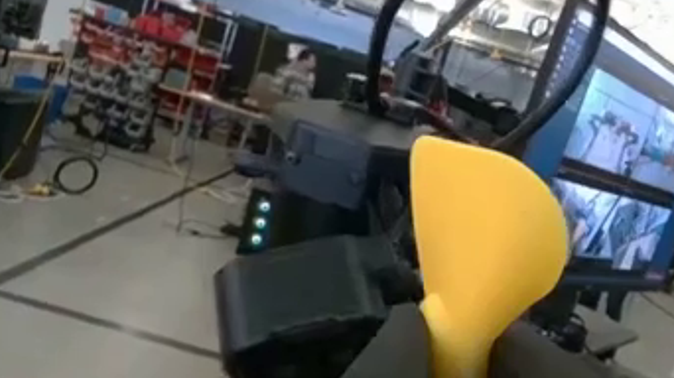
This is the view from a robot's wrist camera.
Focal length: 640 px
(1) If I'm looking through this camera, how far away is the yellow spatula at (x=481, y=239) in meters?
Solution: 0.1 m
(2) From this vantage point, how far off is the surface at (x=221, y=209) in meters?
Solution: 5.3 m
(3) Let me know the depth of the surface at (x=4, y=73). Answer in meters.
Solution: 4.7 m
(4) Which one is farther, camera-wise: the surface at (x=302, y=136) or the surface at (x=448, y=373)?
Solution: The surface at (x=302, y=136)
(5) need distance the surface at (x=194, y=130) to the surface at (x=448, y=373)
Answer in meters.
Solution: 5.9 m
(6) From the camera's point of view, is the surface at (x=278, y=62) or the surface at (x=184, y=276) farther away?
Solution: The surface at (x=278, y=62)
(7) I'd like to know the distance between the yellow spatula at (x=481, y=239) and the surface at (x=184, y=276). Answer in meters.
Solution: 3.8 m
